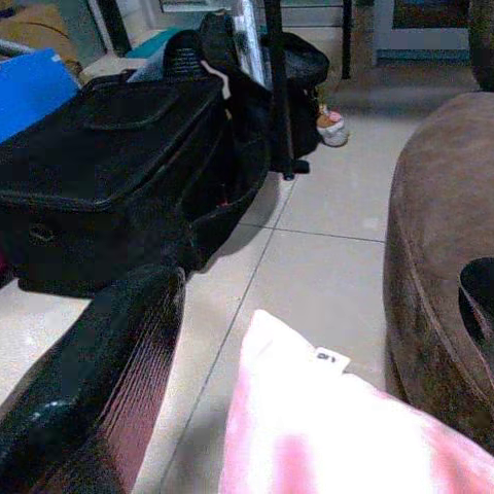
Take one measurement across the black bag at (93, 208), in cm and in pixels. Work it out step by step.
Actual span ≈ 50.0 cm
Endpoints: (10, 263), (230, 121)
Span in the image = √((230 − 10)² + (263 − 121)²) = 262 px
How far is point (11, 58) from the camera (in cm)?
95.1
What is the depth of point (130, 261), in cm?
69.8
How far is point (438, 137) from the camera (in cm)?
38.0
